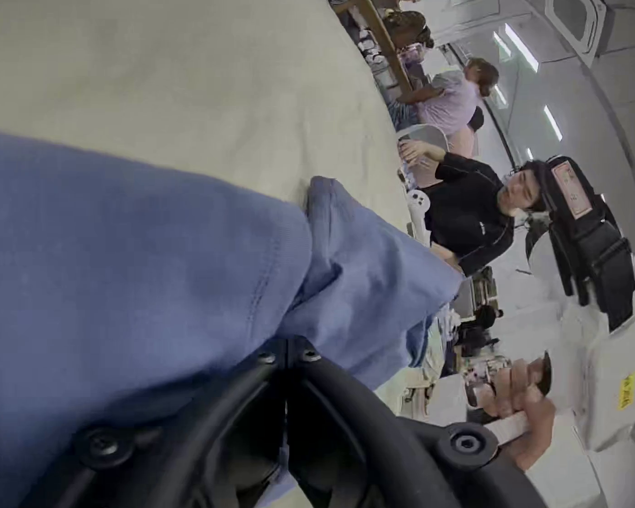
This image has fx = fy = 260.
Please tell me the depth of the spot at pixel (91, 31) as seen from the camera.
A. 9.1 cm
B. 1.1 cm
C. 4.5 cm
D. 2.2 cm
C
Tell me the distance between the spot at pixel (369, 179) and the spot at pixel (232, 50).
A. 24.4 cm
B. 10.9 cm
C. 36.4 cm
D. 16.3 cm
A
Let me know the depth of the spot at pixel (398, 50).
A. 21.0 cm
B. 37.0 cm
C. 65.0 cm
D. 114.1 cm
D
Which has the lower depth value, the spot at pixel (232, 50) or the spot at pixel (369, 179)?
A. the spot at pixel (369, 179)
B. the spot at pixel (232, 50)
B
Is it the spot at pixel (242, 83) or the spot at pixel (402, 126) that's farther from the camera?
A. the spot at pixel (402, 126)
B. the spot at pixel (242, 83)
A
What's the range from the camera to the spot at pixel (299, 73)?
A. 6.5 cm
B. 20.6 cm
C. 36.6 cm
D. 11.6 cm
B
